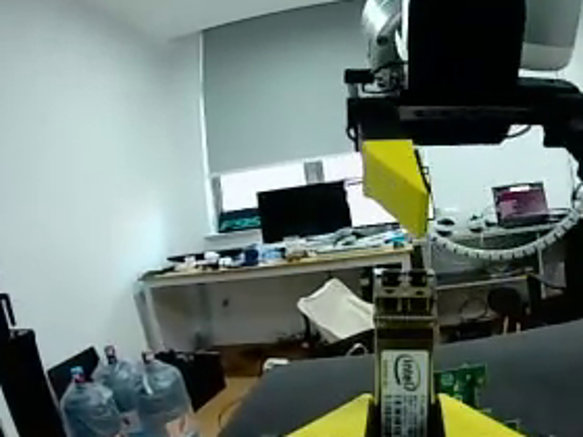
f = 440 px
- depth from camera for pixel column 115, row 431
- 1.72m
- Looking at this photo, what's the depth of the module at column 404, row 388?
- 0.10m
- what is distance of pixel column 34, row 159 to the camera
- 2.05m
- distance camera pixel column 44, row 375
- 1.53m
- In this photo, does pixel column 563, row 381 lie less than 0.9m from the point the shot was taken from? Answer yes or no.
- yes
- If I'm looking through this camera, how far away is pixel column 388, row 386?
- 0.10m
